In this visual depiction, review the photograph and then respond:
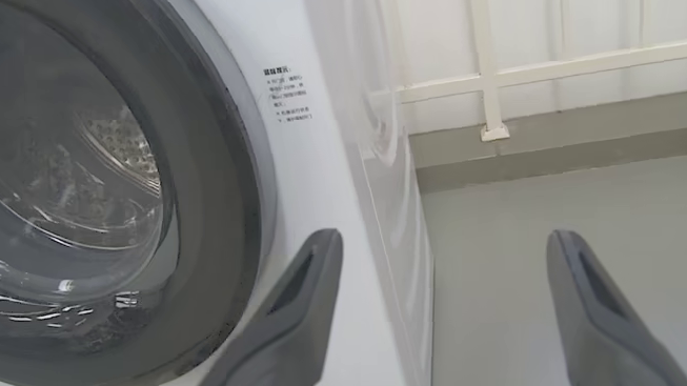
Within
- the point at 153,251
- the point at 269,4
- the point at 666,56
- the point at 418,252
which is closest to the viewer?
the point at 269,4

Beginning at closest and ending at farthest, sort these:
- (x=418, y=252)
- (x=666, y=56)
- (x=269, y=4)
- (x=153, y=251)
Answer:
(x=269, y=4)
(x=153, y=251)
(x=418, y=252)
(x=666, y=56)

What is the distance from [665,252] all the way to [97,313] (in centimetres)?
81.9

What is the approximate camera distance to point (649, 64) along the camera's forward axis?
1.12 m

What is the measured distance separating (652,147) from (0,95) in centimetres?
118.1

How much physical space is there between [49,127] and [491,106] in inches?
37.36

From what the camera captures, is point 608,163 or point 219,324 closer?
point 219,324

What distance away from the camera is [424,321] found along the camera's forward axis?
730mm

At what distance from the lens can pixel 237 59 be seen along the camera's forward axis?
16.34 inches

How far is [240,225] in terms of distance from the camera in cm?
43.2

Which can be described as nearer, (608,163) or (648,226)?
(648,226)

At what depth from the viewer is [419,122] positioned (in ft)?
4.43

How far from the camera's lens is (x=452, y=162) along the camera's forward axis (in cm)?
121.8

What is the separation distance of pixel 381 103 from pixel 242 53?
0.24 metres

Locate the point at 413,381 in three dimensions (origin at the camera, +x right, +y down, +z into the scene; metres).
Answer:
(0.080, 0.206, 0.585)

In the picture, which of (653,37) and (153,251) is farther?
(653,37)

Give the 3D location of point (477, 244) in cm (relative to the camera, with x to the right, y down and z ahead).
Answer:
(26.0, 9.9, 99.6)

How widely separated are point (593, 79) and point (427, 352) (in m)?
0.93

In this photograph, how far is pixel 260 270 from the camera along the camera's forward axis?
45.9 cm

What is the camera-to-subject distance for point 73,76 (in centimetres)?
49.1

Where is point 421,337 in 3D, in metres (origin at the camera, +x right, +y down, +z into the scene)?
(0.101, 0.182, 0.669)

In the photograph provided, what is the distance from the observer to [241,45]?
409 mm

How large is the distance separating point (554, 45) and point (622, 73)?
0.713 feet
